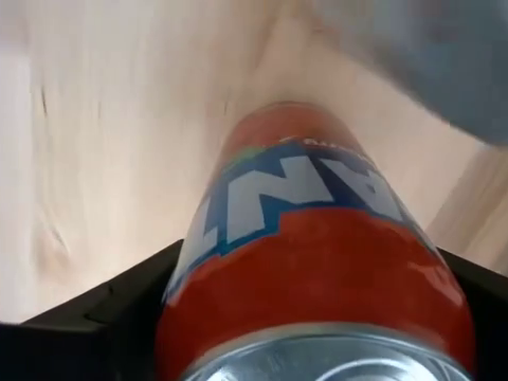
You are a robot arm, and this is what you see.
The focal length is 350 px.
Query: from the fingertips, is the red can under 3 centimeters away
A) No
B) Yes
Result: A)
